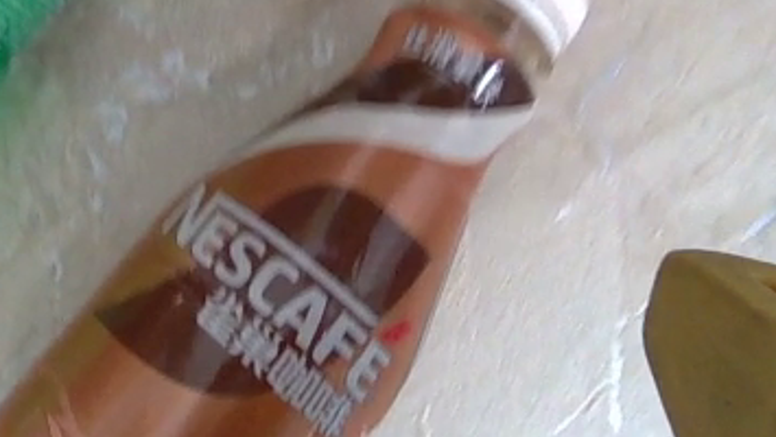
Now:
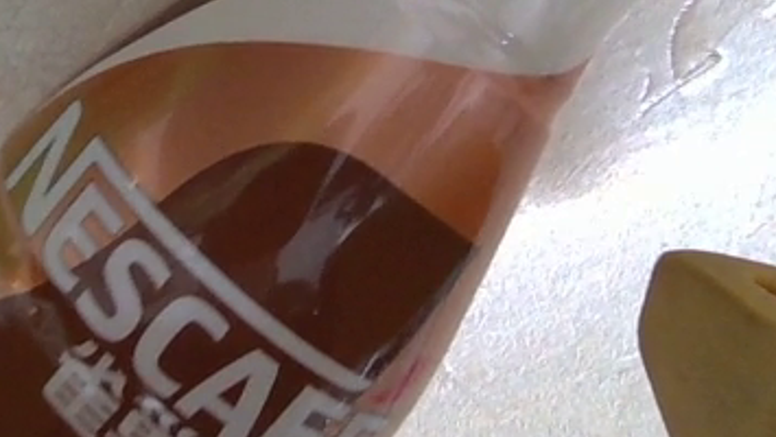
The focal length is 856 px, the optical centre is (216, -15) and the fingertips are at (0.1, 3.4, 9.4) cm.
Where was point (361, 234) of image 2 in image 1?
[368, 234]
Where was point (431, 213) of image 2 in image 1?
[405, 229]
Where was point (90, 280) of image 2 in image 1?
[222, 257]
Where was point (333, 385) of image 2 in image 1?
[358, 317]
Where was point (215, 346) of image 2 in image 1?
[292, 285]
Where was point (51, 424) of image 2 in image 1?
[202, 337]
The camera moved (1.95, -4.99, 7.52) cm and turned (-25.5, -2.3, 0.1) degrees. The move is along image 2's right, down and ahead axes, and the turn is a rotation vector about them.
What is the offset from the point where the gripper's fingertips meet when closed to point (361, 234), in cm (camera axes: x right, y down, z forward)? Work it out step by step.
Same point in image 1: (368, 234)
Lens distortion: small
Corrected for the turn = (368, 234) rotated by (25.5, 2.3, -0.1) degrees = (400, -155)
Disparity in y = -155 − 234 = -389 px
Pixels from centre = -155 − (-15) = -140 px
Depth = (focal length × move down − pixels from centre × move ahead) ÷ disparity = (856 × (-4.99) − (-140) × 7.52) ÷ (-389) = (-4271.44 − (-1052.8)) ÷ (-389) = -3218.64 ÷ (-389) = 8.3 cm
Right of the camera = (x − centre x) × depth ÷ focal length = (361 − 216) × 8.3 ÷ 856 = 1.4 cm
Down from the camera = (y − centre y) × depth ÷ focal length = (234 − (-15)) × 8.3 ÷ 856 = 2.4 cm
From the fingertips = (right, down, depth) − fingertips = (1.4, 2.4, 8.3) − (0.1, 3.4, 9.4) = (1.3, -1.0, -1.1) cm
Is that point where the fingertips would close? maybe
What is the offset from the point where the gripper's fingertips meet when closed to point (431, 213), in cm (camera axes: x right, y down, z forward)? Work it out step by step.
Same point in image 1: (405, 229)
Lens distortion: small
Corrected for the turn = (405, 229) rotated by (25.5, 2.3, -0.1) degrees = (437, -160)
Disparity in y = -160 − 213 = -373 px
Pixels from centre = -160 − (-15) = -145 px
Depth = (focal length × move down − pixels from centre × move ahead) ÷ disparity = (856 × (-4.99) − (-145) × 7.52) ÷ (-373) = (-4271.44 − (-1090.4)) ÷ (-373) = -3181.04 ÷ (-373) = 8.5 cm
Right of the camera = (x − centre x) × depth ÷ focal length = (431 − 216) × 8.5 ÷ 856 = 2.1 cm
Down from the camera = (y − centre y) × depth ÷ focal length = (213 − (-15)) × 8.5 ÷ 856 = 2.3 cm
From the fingertips = (right, down, depth) − fingertips = (2.1, 2.3, 8.5) − (0.1, 3.4, 9.4) = (2.0, -1.1, -0.9) cm
Is that point where the fingertips would close? maybe
